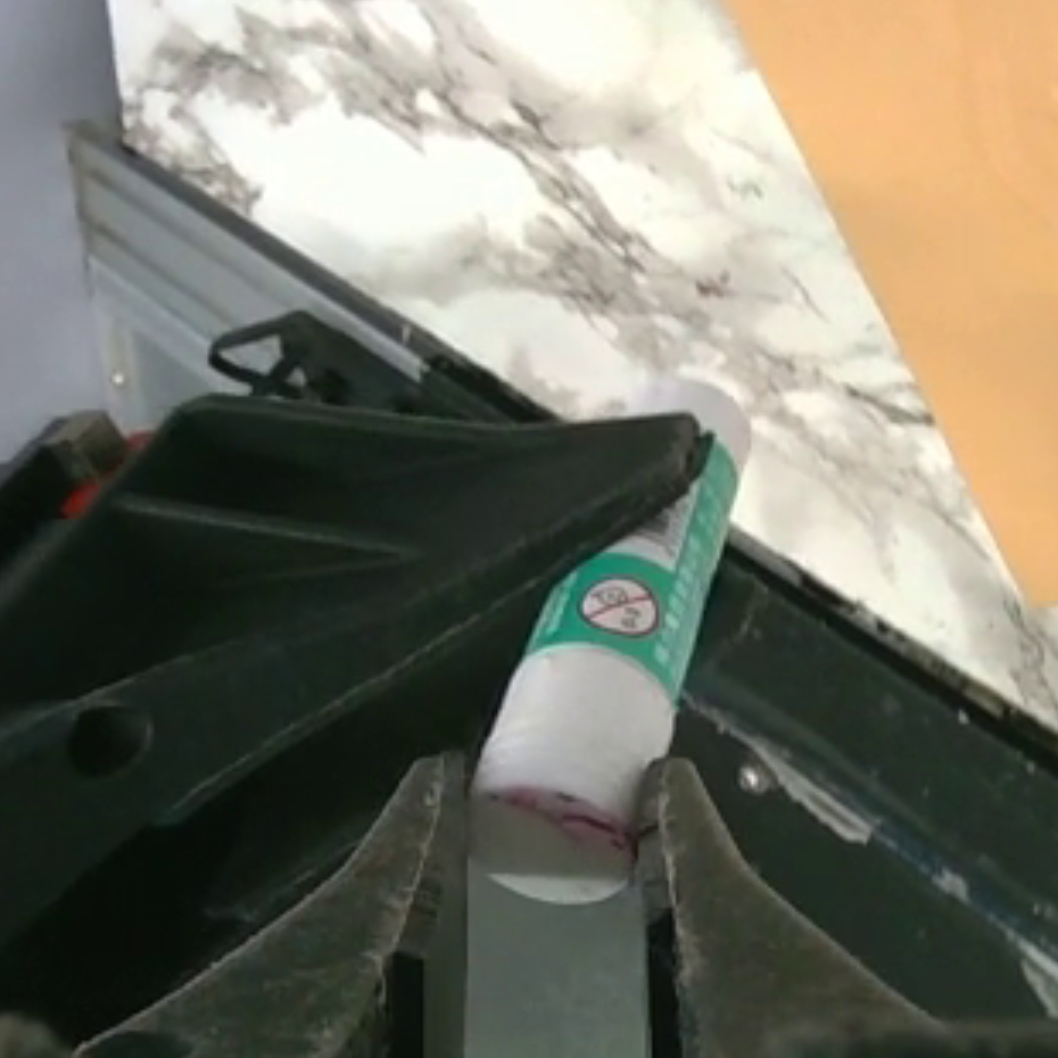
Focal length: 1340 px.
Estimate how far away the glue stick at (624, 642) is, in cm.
15.8
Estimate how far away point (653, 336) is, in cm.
43.3
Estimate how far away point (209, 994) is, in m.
0.083
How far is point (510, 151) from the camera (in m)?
0.446
